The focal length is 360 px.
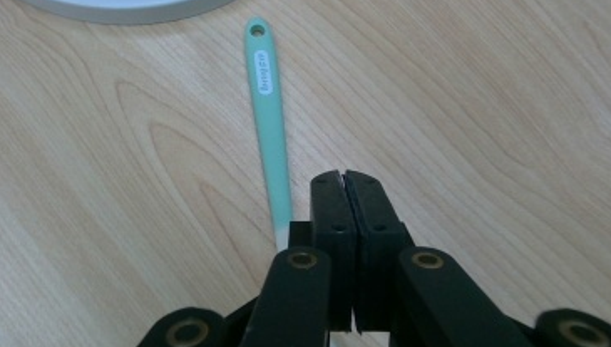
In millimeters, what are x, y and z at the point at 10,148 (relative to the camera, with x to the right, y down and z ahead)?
(-139, -12, 172)

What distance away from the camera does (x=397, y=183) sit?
18.2 cm

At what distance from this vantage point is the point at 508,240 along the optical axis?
0.179m

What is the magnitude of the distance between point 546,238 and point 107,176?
0.715 feet

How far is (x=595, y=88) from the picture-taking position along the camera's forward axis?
0.665ft

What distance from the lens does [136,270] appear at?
16.4 centimetres

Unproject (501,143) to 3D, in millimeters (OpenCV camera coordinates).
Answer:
(104, -16, 191)

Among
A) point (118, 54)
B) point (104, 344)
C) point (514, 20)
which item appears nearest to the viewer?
point (104, 344)

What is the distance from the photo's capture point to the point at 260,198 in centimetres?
17.6

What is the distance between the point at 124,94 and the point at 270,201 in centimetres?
9.1

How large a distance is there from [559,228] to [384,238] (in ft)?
0.510

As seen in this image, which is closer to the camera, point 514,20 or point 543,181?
point 543,181

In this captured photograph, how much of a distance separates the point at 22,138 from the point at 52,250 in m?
0.056

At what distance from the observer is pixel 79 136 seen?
175 mm

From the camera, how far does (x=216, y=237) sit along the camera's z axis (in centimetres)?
17.0

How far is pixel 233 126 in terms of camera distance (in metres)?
0.182

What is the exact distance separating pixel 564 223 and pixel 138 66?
0.233 metres

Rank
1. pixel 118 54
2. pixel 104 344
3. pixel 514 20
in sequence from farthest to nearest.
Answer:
1. pixel 514 20
2. pixel 118 54
3. pixel 104 344

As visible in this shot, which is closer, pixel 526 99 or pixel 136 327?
pixel 136 327

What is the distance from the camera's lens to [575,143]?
0.194m

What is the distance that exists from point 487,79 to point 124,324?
0.219m

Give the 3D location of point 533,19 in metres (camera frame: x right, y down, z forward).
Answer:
(0.133, -0.090, 0.210)
